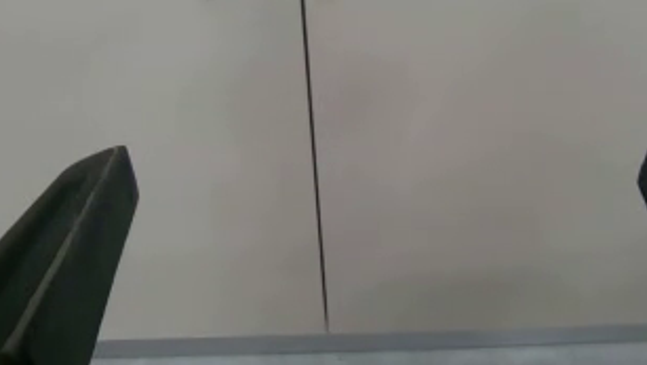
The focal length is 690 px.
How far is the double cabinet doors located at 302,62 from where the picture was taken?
About 48.5 cm.
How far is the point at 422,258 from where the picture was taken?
About 62.9 cm.
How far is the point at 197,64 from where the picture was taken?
About 48.4 cm.
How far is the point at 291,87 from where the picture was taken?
About 50.0 cm.
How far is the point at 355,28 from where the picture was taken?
About 46.8 cm.
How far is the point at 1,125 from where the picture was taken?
About 51.6 cm.
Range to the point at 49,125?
About 51.7 cm.
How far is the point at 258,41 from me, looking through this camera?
About 47.4 cm.
